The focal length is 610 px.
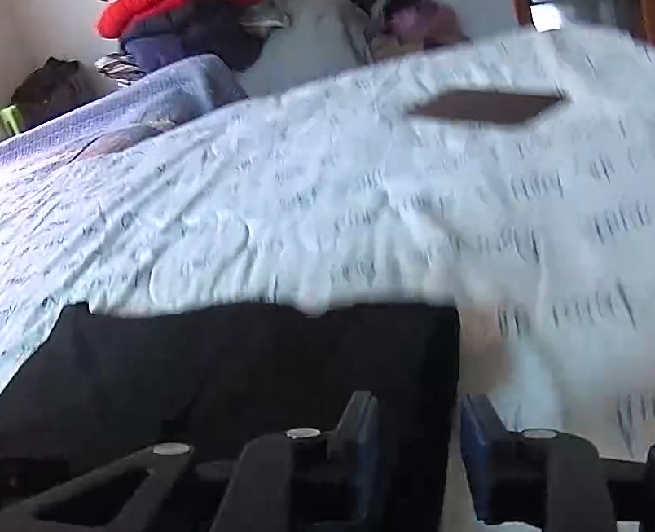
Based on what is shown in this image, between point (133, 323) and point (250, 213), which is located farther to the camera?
point (250, 213)

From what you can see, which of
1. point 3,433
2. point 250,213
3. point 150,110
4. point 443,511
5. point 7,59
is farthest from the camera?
point 7,59

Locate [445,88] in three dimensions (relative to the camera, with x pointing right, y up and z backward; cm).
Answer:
(12.3, 19.1, -62.2)

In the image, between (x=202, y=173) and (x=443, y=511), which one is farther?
(x=202, y=173)

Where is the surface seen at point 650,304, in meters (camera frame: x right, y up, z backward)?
(0.143, -0.017, -0.243)

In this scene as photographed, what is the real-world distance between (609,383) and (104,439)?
0.23 meters

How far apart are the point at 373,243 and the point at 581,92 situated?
25.9 centimetres

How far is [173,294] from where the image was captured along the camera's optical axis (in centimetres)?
42.9

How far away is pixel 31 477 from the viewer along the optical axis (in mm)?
216

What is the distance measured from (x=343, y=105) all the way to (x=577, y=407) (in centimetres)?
54.0

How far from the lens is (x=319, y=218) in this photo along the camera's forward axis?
445 millimetres

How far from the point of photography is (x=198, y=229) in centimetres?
51.6

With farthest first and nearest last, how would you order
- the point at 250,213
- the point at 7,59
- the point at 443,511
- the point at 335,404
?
1. the point at 7,59
2. the point at 250,213
3. the point at 335,404
4. the point at 443,511

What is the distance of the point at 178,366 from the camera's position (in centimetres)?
30.6

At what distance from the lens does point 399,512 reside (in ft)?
0.62

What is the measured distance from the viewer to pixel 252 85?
89.00 inches

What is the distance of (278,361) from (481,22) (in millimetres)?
2651

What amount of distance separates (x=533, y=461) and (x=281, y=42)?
234.6 cm

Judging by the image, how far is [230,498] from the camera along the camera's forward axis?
0.08 meters

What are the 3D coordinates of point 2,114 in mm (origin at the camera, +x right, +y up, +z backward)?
(-1572, 708, -2536)

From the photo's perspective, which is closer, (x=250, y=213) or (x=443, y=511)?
(x=443, y=511)

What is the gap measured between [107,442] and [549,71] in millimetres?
521

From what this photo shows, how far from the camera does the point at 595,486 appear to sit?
0.07 meters
